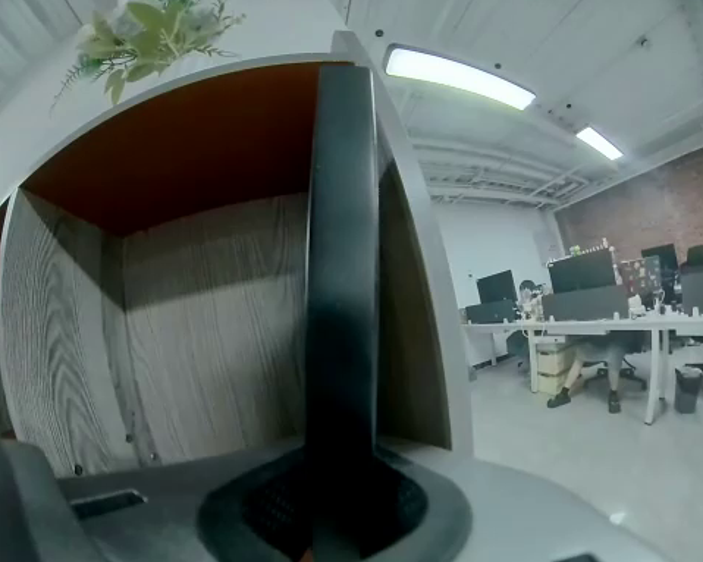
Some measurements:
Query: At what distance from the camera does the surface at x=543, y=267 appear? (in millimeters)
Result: Around 3554 millimeters
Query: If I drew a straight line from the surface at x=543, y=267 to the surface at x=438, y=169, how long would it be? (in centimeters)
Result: Around 283.1 centimeters
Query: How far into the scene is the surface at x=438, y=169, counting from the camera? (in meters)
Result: Around 2.852 meters
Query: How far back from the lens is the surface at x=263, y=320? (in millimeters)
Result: Around 190 millimeters
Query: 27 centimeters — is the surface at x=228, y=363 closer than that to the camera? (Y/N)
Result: Y
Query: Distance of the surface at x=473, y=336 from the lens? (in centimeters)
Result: Around 293.9 centimeters
